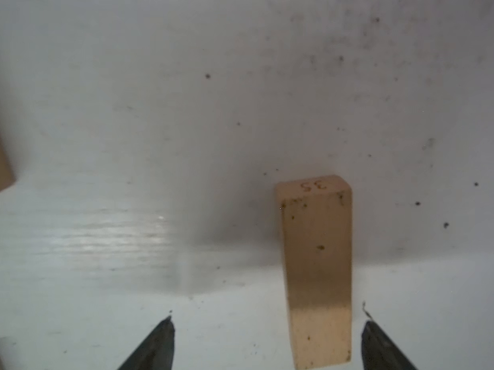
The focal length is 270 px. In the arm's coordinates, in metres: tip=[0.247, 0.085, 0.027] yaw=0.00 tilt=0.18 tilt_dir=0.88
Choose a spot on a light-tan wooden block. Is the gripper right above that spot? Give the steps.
Light-tan wooden block: at (313, 201)
Going straight down, the gripper lands at: (259, 295)
Error right in the image: about 0.017 m
Error up in the image: about 0.046 m
Image right, in the arm's axes = (cos(yaw), sin(yaw)) = (cos(0.00), sin(0.00)) = (1.000, 0.000)
Image up, in the arm's axes = (-sin(yaw), cos(yaw)) = (0.000, 1.000)
Move = error right * image right + error up * image up = 0.017 * (1.000, 0.000) + 0.046 * (0.000, 1.000) = (0.017, 0.046) m
New position = tip + move = (0.247, 0.085) + (0.017, 0.046) = (0.264, 0.131) m
Distance to move = sqrt(0.017^2 + 0.046^2) = 0.049 m
Lined up (within 0.02 m)? 0.049 >= 0.02, so no
